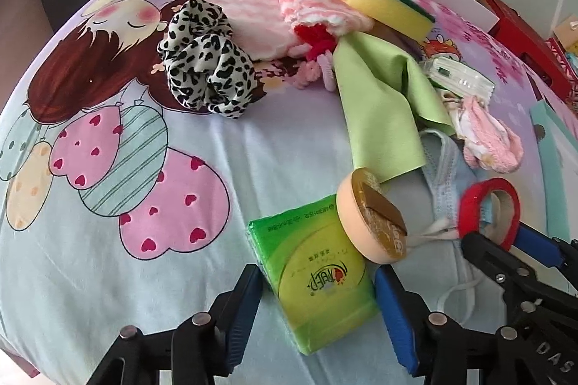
Operator: Suppose this picture is shown in an ordinary, unmirrored preview. Does the leopard scrunchie appear on the left or right side of the round beige puff?
Robot: Left.
Operator: In image pixel coordinates, with x growing rightward, does the leopard scrunchie have a smaller x value than the yellow sponge?
Robot: Yes.
Operator: Is the green cloth at pixel [380, 115] most distant from the left or right edge of the photo?
Robot: Left.
Operator: Which would be harder to squeeze onto a nearly full shelf, the green cloth at pixel [380, 115] or the round beige puff?
Robot: The green cloth.
Operator: If the arm reached for the image centre instead of the yellow sponge, which way would it be off from the yellow sponge, right or left?
Robot: Left.
